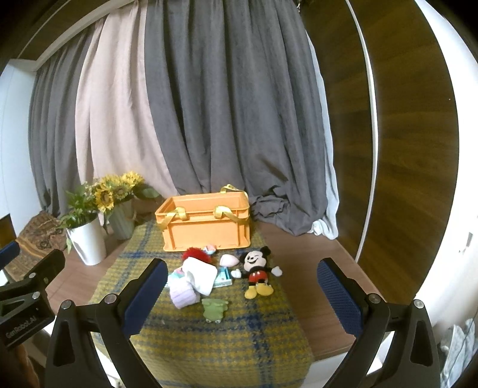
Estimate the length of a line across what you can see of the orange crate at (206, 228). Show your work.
Actual size ≈ 28.9 cm
Edge pixels: (156, 223), (250, 217)
Size in the image = √((250 − 156)² + (223 − 217)²) = 94 px
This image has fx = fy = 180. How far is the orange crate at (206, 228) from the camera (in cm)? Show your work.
Distance = focal length × actual size / size in the image = 180 × 28.9 / 94 = 55.3 cm
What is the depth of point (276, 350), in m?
0.246
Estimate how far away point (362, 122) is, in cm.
38.9
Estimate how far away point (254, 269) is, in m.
0.432
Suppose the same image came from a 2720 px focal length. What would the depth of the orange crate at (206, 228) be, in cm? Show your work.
Distance = focal length × actual size / size in the image = 2720 × 28.9 / 94 = 836.3 cm
